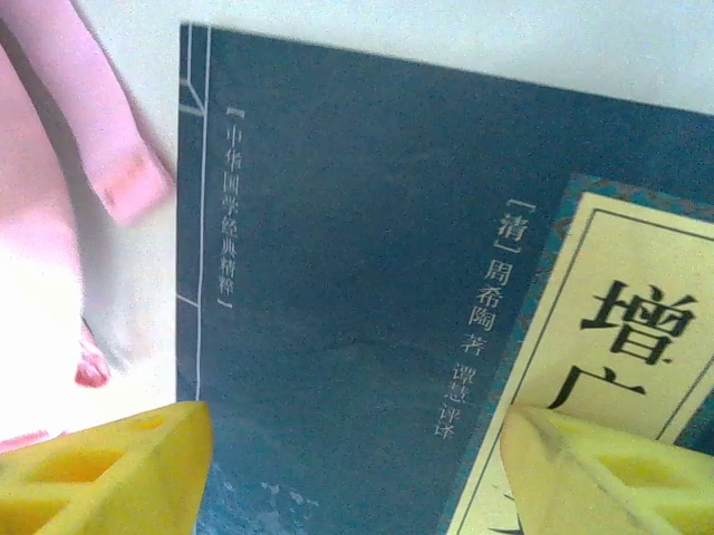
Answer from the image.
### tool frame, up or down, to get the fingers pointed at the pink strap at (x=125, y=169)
up

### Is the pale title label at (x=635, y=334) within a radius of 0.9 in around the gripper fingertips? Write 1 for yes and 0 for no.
0

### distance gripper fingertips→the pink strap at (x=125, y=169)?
3.5 in

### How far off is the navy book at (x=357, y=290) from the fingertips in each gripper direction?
left 0.0 in; up 1.0 in; forward 0.5 in

